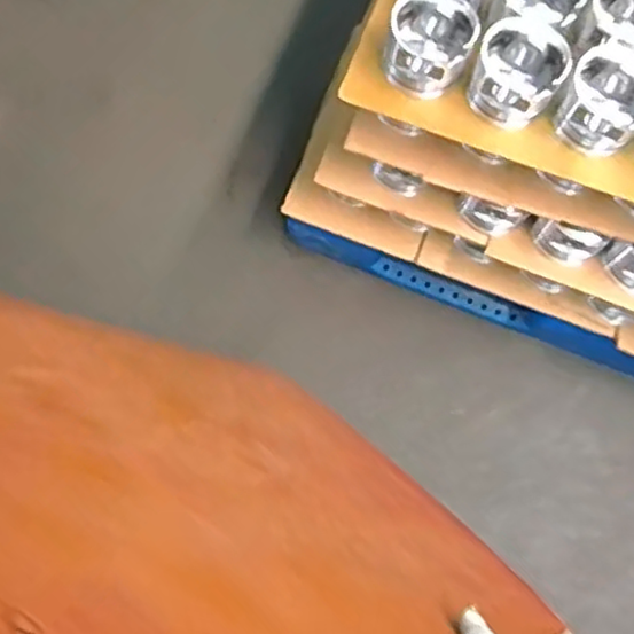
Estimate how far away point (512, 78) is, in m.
0.978
